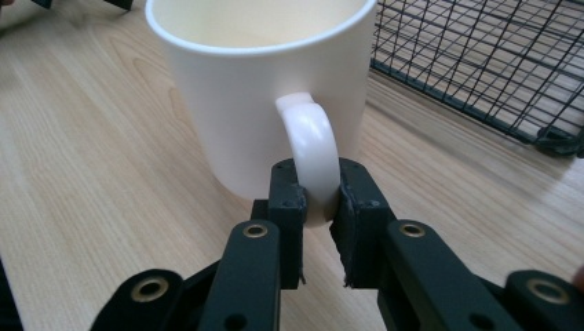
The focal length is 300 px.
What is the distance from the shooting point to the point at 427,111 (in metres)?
0.186

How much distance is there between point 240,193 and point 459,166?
0.117 meters

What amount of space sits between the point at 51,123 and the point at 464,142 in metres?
0.273

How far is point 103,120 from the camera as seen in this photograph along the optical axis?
8.17 inches

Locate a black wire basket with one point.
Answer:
[482, 62]

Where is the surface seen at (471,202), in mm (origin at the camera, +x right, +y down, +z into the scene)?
(89, 18, 148)

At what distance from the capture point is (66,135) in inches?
7.96

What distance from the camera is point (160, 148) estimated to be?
0.187m

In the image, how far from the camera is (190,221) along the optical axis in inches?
6.11

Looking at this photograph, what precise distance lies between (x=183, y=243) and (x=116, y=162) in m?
0.077

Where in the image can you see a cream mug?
(262, 83)

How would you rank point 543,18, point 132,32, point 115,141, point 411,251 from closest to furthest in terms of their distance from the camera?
1. point 411,251
2. point 115,141
3. point 543,18
4. point 132,32

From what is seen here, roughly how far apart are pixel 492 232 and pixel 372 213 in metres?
0.101

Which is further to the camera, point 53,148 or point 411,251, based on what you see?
point 53,148

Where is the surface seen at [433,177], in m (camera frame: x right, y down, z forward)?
(0.075, 0.006, 0.158)

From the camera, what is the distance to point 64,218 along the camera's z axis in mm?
163

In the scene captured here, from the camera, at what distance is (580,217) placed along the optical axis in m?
0.139

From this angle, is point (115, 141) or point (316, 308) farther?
point (115, 141)

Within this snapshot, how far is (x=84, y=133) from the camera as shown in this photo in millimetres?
202
